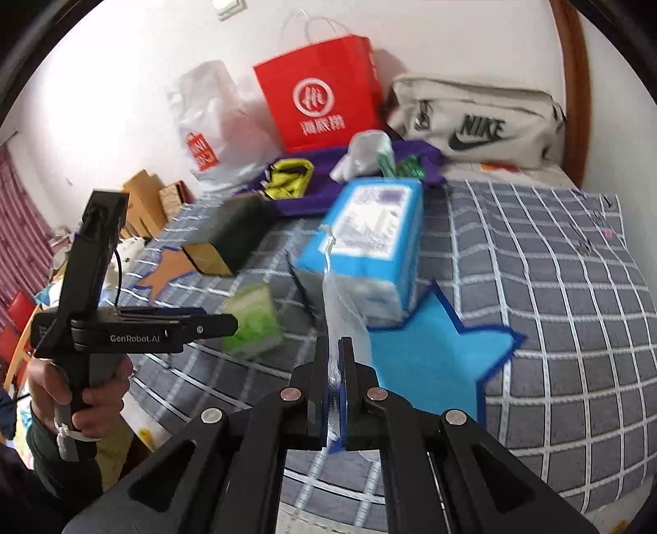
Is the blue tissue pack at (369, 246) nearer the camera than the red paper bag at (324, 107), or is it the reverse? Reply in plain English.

The blue tissue pack is in front.

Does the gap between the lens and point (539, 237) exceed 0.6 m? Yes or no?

No

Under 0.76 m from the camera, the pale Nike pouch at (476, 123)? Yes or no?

Yes

